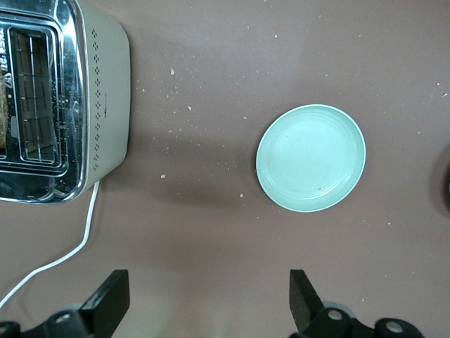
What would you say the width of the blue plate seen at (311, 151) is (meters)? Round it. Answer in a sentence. The span of the blue plate seen at (311, 151) from edge to edge is 0.20 meters.
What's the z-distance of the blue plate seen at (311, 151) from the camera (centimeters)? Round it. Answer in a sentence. The blue plate seen at (311, 151) appears at a camera distance of 50 centimeters.
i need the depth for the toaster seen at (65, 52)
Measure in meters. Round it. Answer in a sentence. The toaster seen at (65, 52) lies at roughly 0.28 meters from the camera.
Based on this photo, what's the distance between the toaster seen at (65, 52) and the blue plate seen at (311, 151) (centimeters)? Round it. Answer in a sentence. The estimated distance from the blue plate seen at (311, 151) to the toaster seen at (65, 52) is 40 centimeters.
